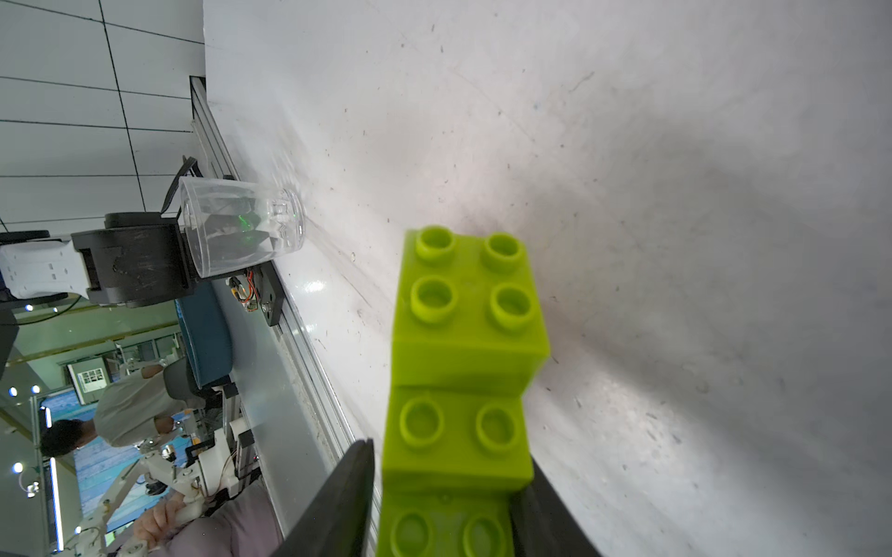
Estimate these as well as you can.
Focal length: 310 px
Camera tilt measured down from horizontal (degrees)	44 deg
